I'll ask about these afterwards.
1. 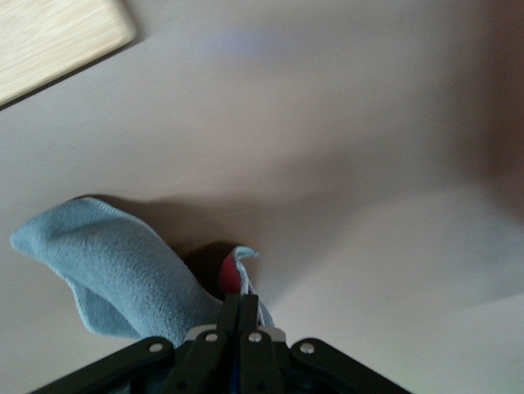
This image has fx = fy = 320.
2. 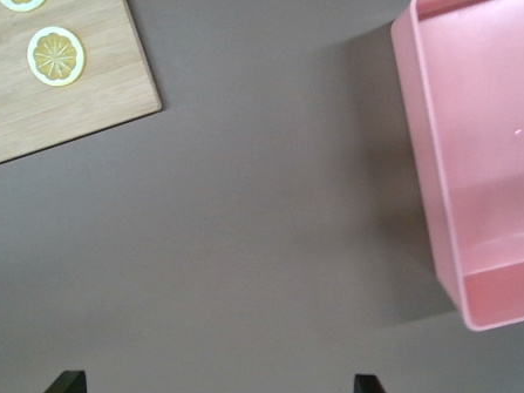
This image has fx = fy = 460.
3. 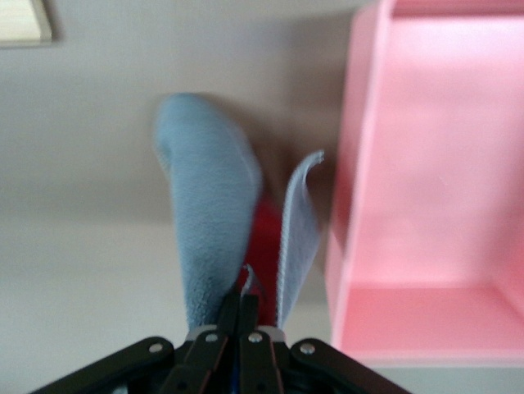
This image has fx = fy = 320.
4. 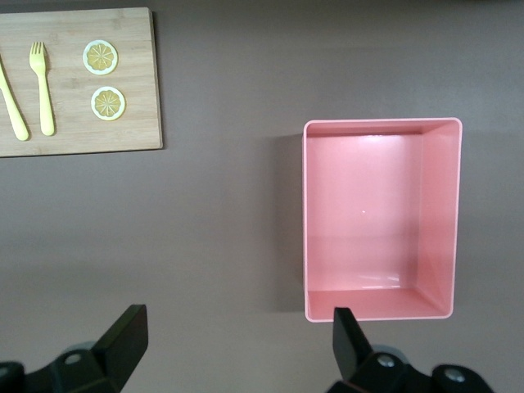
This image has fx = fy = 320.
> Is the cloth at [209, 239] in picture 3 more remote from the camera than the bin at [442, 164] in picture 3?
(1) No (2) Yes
1
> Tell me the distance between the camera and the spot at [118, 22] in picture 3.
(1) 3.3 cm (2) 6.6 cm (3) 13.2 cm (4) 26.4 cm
4
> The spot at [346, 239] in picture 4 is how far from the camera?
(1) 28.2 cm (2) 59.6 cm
2
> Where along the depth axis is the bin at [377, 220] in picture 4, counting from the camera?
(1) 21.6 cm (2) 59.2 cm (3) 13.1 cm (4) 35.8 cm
2
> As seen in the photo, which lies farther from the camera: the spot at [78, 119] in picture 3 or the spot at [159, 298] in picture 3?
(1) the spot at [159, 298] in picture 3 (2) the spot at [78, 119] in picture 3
1
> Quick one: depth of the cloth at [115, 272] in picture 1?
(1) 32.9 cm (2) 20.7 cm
2
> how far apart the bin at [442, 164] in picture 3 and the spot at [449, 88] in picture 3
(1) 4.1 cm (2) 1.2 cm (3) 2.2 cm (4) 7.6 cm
4
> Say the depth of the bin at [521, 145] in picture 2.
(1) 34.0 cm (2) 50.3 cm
2
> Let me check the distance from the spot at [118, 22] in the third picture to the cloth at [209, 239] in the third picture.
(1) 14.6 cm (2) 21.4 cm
2
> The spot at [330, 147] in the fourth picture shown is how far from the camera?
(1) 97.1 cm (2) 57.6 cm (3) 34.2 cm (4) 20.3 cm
2
